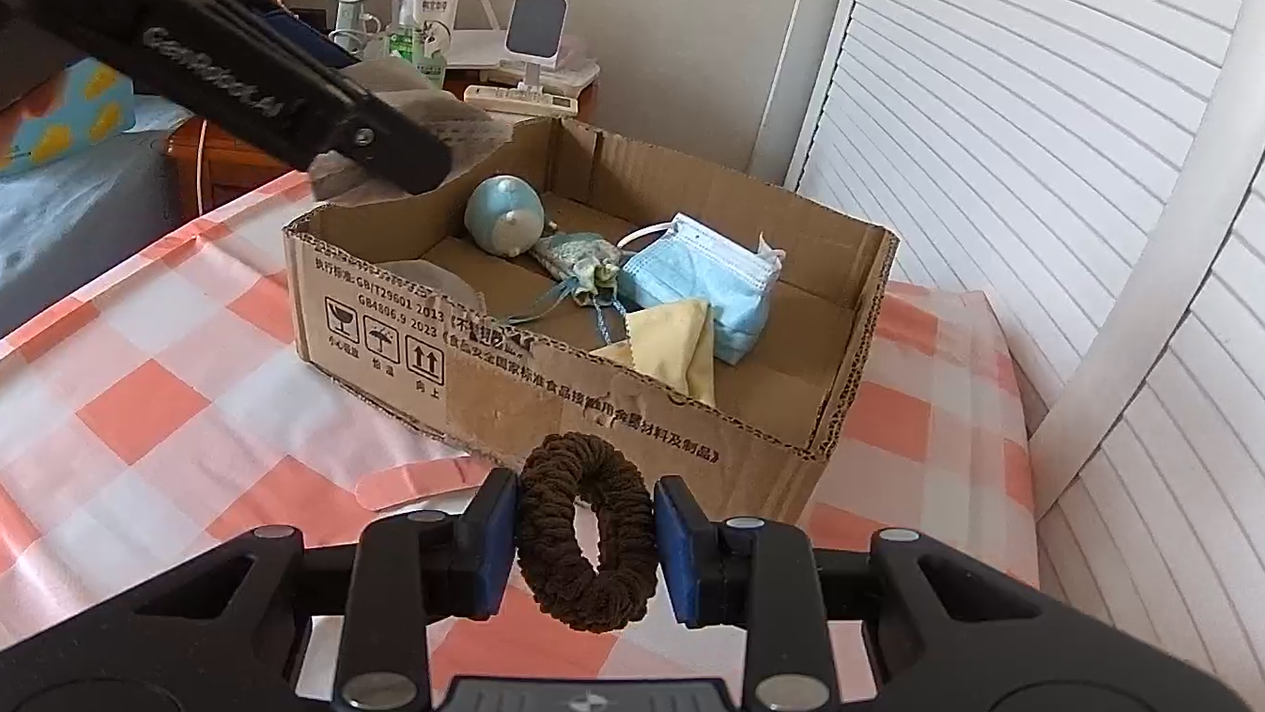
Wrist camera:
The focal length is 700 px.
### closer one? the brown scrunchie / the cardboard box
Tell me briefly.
The brown scrunchie.

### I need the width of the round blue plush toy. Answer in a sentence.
It measures about 1.9 in.

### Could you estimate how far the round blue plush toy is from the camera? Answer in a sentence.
I'd estimate 15.7 in.

